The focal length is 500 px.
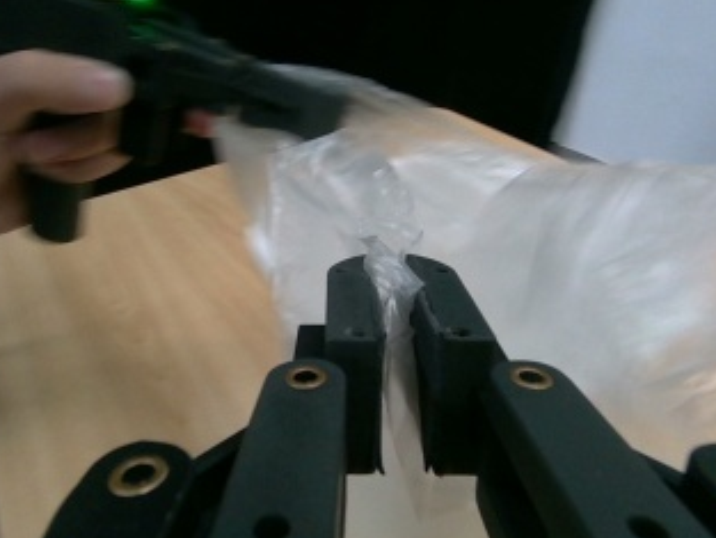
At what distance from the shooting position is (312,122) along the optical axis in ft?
0.625

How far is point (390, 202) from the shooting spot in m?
0.140

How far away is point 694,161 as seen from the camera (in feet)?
5.363

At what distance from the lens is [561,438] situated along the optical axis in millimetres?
55

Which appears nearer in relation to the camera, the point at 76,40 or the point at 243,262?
the point at 76,40

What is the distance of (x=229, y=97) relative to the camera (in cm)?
18.5

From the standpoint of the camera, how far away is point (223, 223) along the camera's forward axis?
457 millimetres

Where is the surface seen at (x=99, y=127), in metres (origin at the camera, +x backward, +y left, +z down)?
(-0.187, 0.099, -0.055)

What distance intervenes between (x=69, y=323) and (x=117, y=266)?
6.8 cm

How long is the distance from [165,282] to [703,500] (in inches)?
15.14

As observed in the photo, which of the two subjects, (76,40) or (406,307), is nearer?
(406,307)

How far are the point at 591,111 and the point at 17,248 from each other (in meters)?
1.851

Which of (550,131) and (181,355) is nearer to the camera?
(181,355)

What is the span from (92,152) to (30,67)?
4.0cm

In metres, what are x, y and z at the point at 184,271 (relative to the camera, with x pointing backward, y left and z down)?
(-0.399, 0.141, 0.002)

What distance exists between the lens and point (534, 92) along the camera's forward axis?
159.8cm

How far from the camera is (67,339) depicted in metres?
0.336

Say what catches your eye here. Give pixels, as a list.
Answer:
- bag (387, 264)
